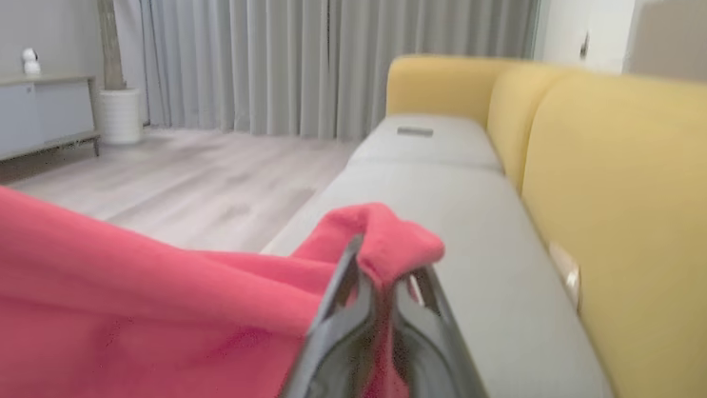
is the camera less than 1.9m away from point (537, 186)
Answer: yes
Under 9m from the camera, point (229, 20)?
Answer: yes
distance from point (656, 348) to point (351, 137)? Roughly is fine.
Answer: 3.4m
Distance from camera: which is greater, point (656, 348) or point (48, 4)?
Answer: point (48, 4)
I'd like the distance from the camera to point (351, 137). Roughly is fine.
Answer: 3.8m
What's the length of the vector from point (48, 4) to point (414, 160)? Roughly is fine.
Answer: 2.7m
